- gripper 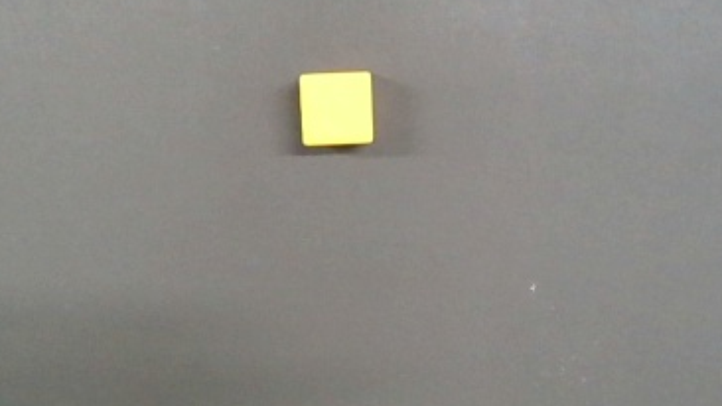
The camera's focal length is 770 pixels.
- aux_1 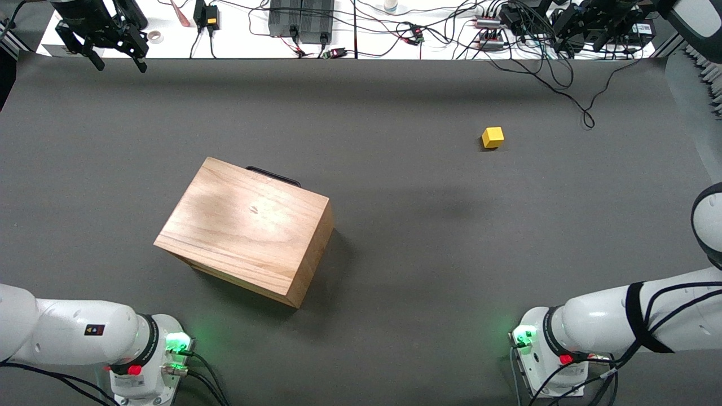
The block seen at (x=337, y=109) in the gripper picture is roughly 5.4 centimetres across.
